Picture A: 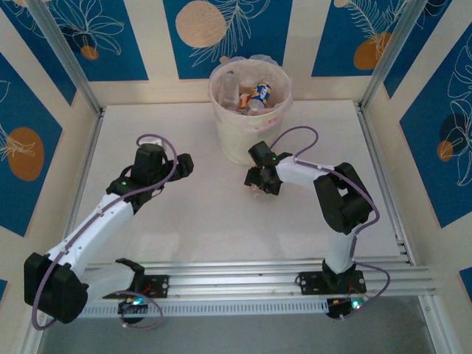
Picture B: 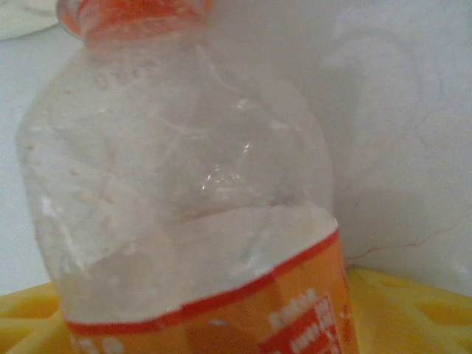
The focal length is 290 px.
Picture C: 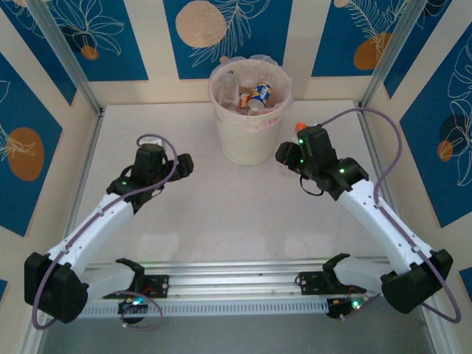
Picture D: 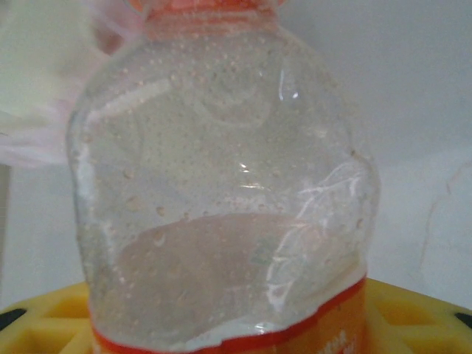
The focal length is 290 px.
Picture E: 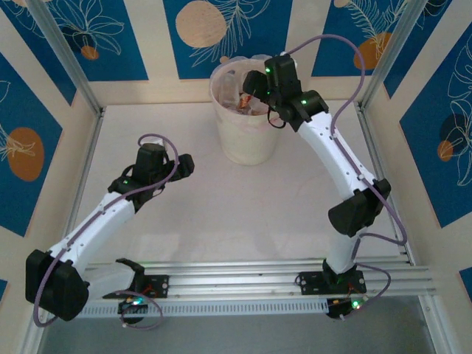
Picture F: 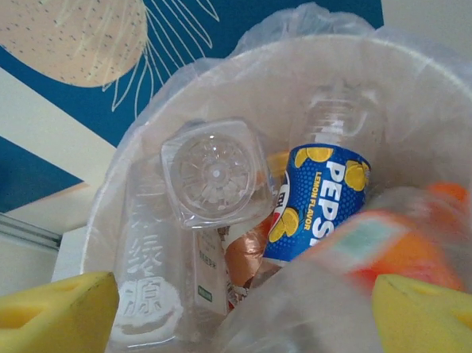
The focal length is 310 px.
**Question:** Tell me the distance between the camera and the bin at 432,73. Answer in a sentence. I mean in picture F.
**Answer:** The bin at 432,73 sits 17.6 centimeters from the camera.

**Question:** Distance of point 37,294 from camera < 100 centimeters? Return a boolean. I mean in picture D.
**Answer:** True

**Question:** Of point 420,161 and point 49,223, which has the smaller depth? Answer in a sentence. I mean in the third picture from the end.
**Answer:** In the comparison between point 420,161 and point 49,223, the closer to the camera is point 420,161.

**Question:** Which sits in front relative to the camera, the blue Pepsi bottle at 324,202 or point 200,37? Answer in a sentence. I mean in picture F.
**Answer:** When the blue Pepsi bottle at 324,202 and point 200,37 are compared by distance to the camera, the closer is the blue Pepsi bottle at 324,202.

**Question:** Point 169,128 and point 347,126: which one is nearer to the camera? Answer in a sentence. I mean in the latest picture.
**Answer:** Of point 169,128 and point 347,126, the one in front from the camera's view is point 347,126.

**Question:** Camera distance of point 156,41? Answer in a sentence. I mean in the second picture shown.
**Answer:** From the lens, point 156,41 is about 9.0 centimeters away.

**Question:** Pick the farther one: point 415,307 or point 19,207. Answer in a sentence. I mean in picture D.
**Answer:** Ranking point 415,307 and point 19,207 by depth, the farther comes out as point 19,207.

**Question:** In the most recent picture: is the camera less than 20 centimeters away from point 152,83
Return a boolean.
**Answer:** False

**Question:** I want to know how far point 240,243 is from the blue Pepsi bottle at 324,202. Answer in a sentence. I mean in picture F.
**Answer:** The blue Pepsi bottle at 324,202 lies at a distance from point 240,243 of about 7.2 centimeters.

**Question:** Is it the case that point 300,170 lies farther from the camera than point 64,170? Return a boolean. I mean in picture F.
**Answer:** False

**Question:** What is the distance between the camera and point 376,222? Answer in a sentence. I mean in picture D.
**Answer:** The distance between the lens and point 376,222 is 29.8 centimeters.

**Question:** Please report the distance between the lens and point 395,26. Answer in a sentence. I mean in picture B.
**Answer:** The range from the camera to point 395,26 is 7.2 centimeters.

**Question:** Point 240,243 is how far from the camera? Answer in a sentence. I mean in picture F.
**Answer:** From where the picture was taken, point 240,243 is about 22.8 centimeters away.

